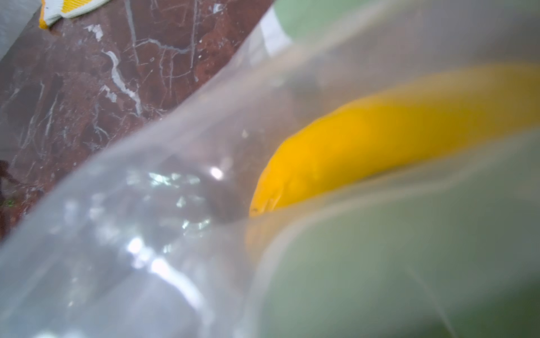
is point (56, 60) closer than 100 mm to the camera
(yes/no)
Answer: No
Distance from camera: which is greater, point (47, 29) or point (119, 25)?
Answer: Point (47, 29)
Who's farther from the camera here, point (77, 83) or point (72, 172)?
Answer: Point (77, 83)
How far does point (116, 124) lie from the point of view of this shot?
Answer: 190 mm
